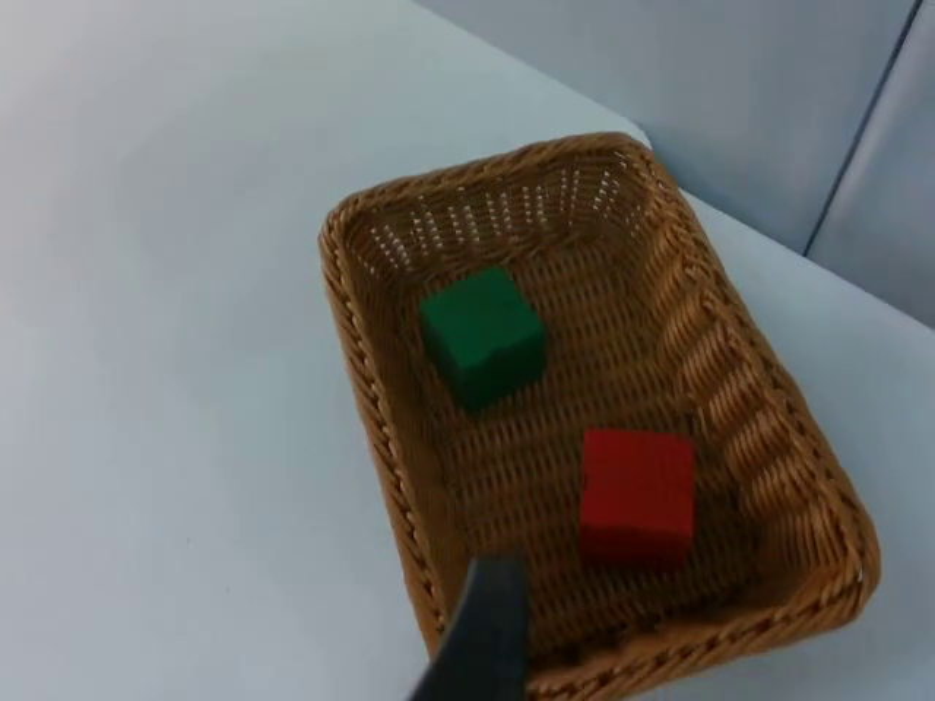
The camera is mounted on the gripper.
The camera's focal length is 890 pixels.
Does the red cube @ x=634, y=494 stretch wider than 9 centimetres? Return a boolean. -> false
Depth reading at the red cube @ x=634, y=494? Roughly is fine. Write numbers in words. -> forty centimetres
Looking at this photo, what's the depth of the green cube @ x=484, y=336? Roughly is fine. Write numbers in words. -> forty-four centimetres
